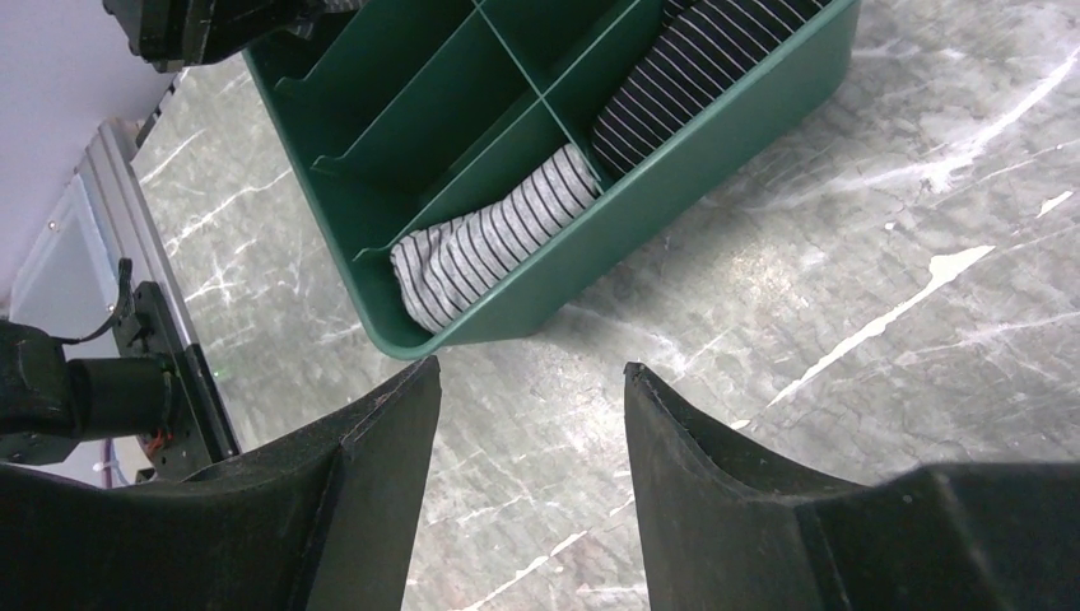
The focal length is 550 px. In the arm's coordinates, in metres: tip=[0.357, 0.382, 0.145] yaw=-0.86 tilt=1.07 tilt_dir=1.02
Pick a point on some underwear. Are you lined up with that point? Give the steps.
Underwear: pixel (489, 234)
Going straight down, the gripper lands at: (673, 371)
Offset right in the image ≈ -0.060 m
Offset up in the image ≈ 0.058 m
Image right, in the arm's axes = (cos(yaw), sin(yaw)) = (cos(-0.86), sin(-0.86)) = (0.652, -0.758)
Image up, in the arm's axes = (-sin(yaw), cos(yaw)) = (0.758, 0.652)
Move = offset right × image right + offset up × image up = -0.060 × (0.652, -0.758) + 0.058 × (0.758, 0.652) = (0.005, 0.083) m
Goal = tip + move = (0.357, 0.382) + (0.005, 0.083) = (0.362, 0.465) m
Distance to move = √(0.005² + 0.083²) = 0.083 m
Lined up (within 0.02 m)? 0.083 ≥ 0.02, so no
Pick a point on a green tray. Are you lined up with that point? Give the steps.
Green tray: pixel (713, 154)
Going straight down, the gripper lands at: (673, 371)
Offset right in the image ≈ 0.032 m
Offset up in the image ≈ 0.083 m
Image right, in the arm's axes = (cos(yaw), sin(yaw)) = (cos(-0.86), sin(-0.86)) = (0.652, -0.758)
Image up, in the arm's axes = (-sin(yaw), cos(yaw)) = (0.758, 0.652)
Move = offset right × image right + offset up × image up = 0.032 × (0.652, -0.758) + 0.083 × (0.758, 0.652) = (0.084, 0.030) m
Goal = tip + move = (0.357, 0.382) + (0.084, 0.030) = (0.441, 0.412) m
Distance to move = √(0.084² + 0.030²) = 0.089 m
Lined up (within 0.02 m)? 0.089 ≥ 0.02, so no
